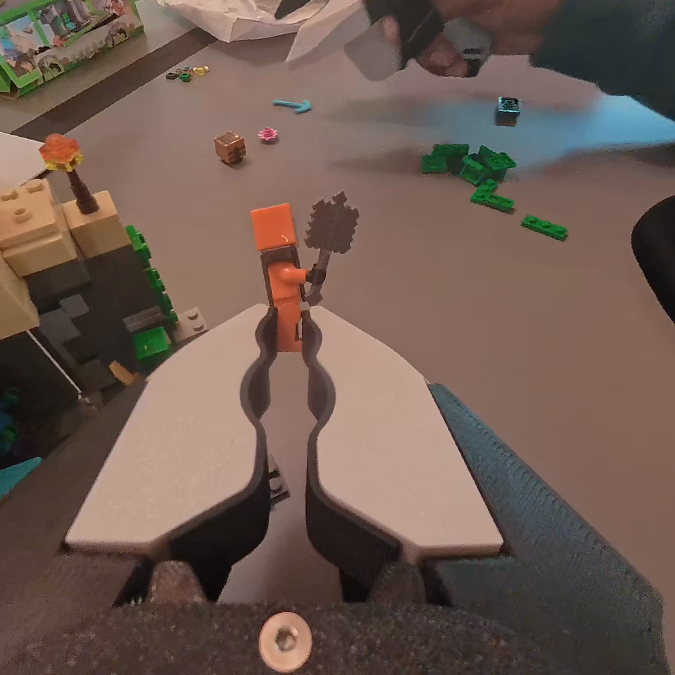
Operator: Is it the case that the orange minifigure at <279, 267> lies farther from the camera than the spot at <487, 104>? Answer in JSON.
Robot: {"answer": false}
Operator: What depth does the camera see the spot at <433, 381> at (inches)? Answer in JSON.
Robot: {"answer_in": 8}
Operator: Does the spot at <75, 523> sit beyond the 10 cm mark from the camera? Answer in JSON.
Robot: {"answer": false}
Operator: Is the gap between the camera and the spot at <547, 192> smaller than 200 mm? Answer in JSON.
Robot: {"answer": false}
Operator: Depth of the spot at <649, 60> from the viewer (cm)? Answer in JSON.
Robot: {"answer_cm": 29}
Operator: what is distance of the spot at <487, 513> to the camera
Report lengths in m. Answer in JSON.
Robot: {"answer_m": 0.07}
